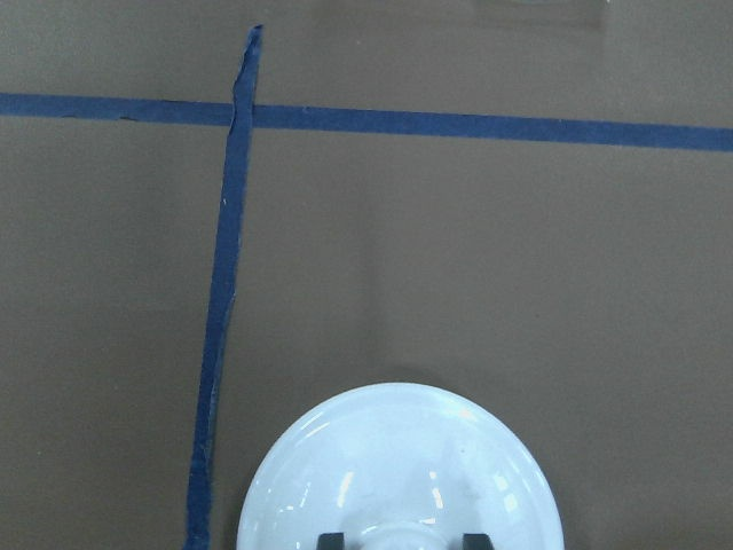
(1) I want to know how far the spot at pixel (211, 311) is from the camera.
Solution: 0.205 meters
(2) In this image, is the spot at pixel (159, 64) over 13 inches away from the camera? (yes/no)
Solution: no
